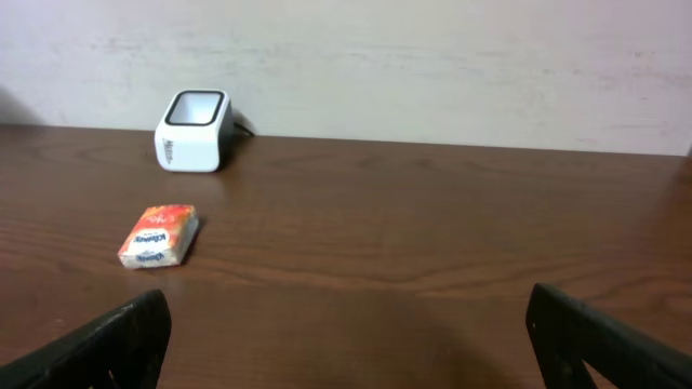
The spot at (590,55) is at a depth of 51.5 centimeters.
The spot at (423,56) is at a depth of 53.2 centimeters.
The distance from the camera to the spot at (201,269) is 33.5 centimeters.
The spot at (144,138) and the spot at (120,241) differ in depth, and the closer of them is the spot at (120,241).
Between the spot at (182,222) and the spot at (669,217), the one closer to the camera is the spot at (182,222).
